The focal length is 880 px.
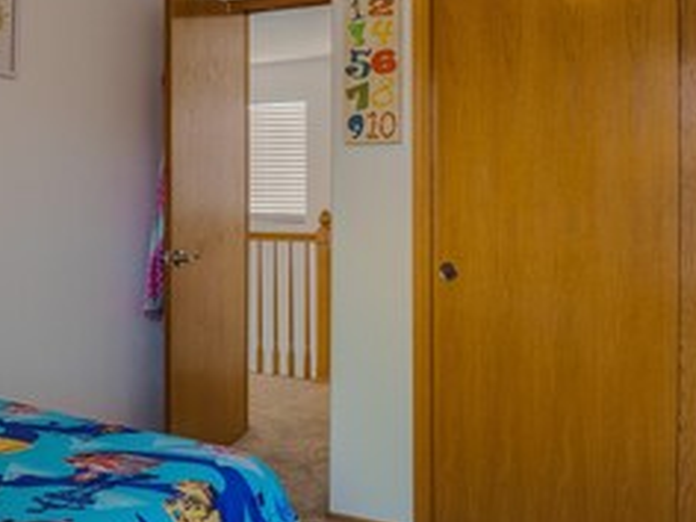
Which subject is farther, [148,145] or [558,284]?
[148,145]

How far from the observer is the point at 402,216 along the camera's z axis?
312 cm

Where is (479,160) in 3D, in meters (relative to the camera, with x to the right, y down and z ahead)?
(0.43, -0.35, 3.07)

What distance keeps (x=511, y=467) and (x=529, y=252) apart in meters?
0.72

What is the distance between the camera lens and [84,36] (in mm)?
3338

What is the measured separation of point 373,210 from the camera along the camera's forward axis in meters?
3.16

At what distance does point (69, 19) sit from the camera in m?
3.25

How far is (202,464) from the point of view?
6.28 ft

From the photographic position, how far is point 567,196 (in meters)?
2.98

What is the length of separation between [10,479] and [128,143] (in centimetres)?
212

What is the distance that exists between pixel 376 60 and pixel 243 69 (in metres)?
1.24

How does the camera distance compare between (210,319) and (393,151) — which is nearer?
(393,151)

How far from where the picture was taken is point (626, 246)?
2.92 m

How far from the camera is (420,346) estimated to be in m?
3.14

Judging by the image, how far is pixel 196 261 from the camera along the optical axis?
12.2ft

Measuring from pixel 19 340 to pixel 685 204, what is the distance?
228cm

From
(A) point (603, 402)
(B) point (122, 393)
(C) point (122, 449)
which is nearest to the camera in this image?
(C) point (122, 449)

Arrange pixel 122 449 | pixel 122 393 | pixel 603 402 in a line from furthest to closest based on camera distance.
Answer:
pixel 122 393 → pixel 603 402 → pixel 122 449

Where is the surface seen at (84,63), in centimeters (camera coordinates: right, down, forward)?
(-106, -79, 335)

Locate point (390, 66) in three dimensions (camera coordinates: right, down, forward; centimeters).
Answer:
(14, -69, 309)

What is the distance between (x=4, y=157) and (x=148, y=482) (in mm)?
1701

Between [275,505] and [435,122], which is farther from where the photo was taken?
[435,122]

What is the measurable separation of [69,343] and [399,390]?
49.8 inches
